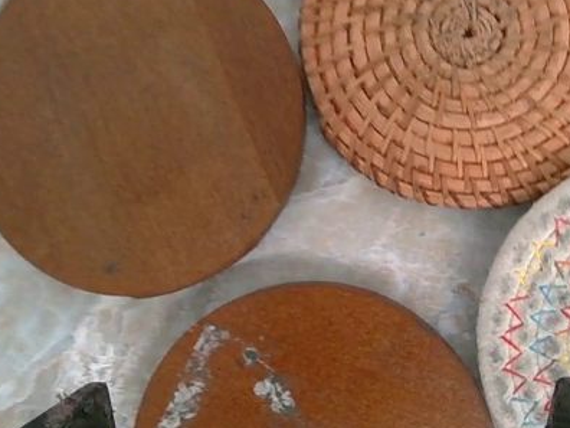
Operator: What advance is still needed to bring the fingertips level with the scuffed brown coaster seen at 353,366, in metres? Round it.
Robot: 0.06
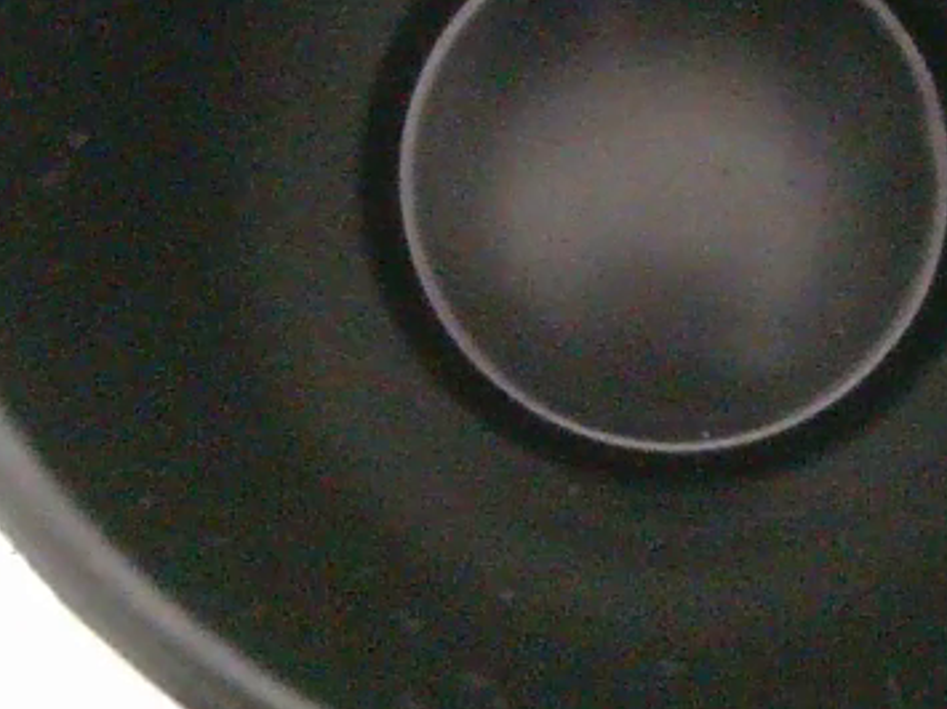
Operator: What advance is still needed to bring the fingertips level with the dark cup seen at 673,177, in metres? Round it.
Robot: 0.05
